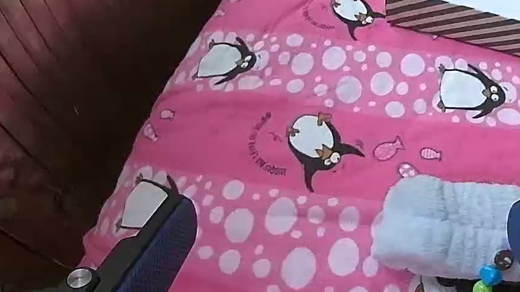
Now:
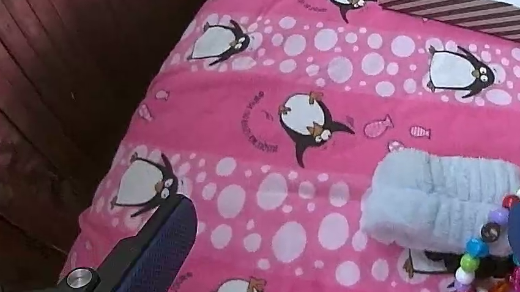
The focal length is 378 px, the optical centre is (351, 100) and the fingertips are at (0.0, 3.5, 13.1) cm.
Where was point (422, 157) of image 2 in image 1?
[435, 183]
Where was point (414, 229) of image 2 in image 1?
[427, 258]
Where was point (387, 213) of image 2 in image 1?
[400, 241]
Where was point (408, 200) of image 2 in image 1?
[421, 228]
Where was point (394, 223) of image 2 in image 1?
[407, 251]
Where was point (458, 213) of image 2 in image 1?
[471, 241]
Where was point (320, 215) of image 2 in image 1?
[330, 241]
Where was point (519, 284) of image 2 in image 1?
out of view
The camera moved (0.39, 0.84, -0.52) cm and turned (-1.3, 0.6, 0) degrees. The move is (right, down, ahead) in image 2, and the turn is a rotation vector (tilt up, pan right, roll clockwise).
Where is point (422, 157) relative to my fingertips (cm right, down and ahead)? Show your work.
Same point in image 1: (435, 183)
Lens distortion: too large to triangulate
Estimated depth ≈ 18.2 cm
Right of the camera = (x - centre x) * depth / focal length = (422 - 351) * 18.2 / 378 = 3.4 cm
Down from the camera = (y - centre y) * depth / focal length = (157 - 100) * 18.2 / 378 = 2.7 cm
From the fingertips = (right, down, depth) - fingertips = (3.4, 2.7, 18.2) - (0.0, 3.5, 13.1) = (3.4, -0.8, 5.1) cm
If I closed now, would that point be between the fingertips? no
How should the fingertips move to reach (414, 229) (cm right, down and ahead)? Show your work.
Same point in image 1: (427, 258)
Lens distortion: too large to triangulate
Estimated depth ≈ 16.5 cm
Right of the camera ≈ 2.9 cm
Down from the camera ≈ 6.0 cm
From the fingertips = (right, down, depth) - fingertips = (2.9, 6.0, 16.5) - (0.0, 3.5, 13.1) = (2.9, 2.5, 3.4) cm
If I closed now, would that point be between the fingertips? no
